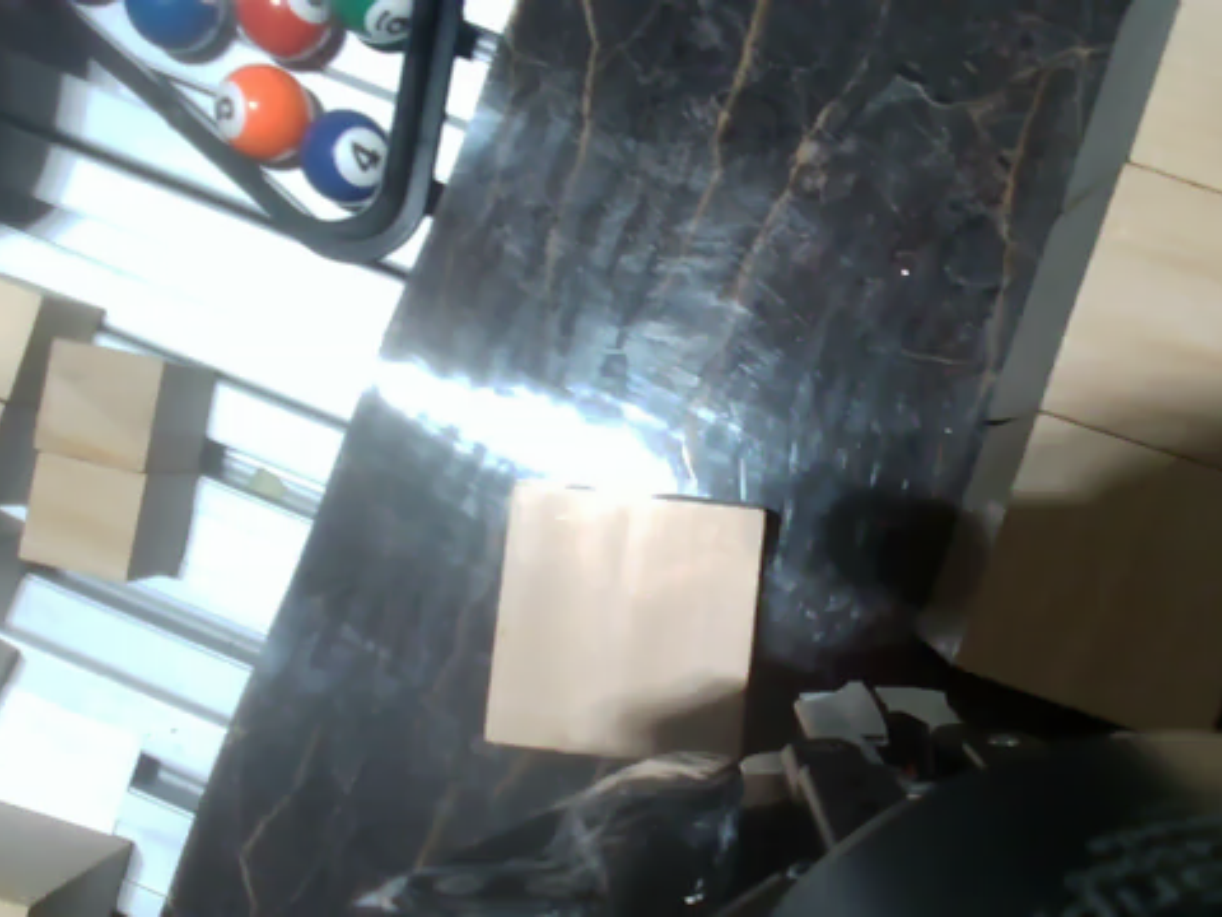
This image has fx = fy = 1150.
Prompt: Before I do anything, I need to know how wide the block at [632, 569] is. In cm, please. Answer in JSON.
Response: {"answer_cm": 5.8}

